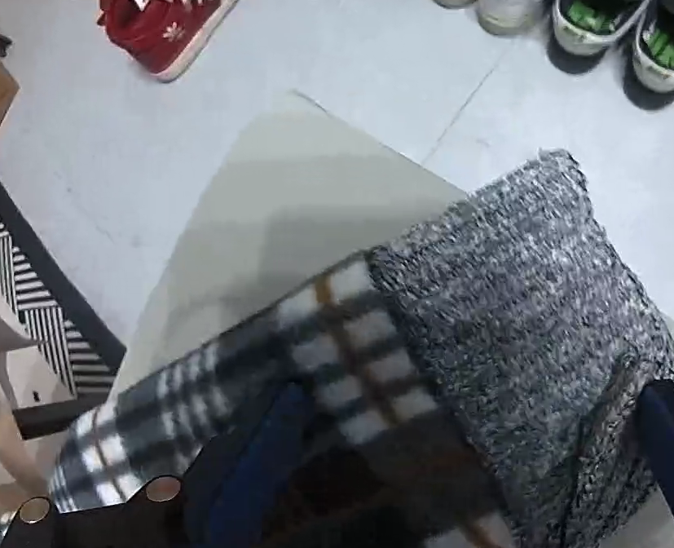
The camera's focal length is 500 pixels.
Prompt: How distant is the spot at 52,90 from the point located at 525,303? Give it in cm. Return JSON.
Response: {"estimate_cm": 103.1}

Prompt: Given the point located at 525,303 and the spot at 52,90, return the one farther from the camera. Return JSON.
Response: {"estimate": "spot at 52,90"}

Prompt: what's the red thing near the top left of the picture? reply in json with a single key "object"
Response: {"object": "shoe"}

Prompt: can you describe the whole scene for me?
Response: a gripper is reaching over a piece of fabric that's part plaid and part grey knit, lying on a pale surface with a rounded corner. behind it there's a light floor with a red shoe on one side and a few more shoes on the other. at the left edge there's something with a black and white striped pattern.

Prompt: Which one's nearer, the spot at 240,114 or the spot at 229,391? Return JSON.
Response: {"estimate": "spot at 229,391"}

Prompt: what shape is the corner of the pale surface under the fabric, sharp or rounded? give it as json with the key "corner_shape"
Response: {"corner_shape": "rounded"}

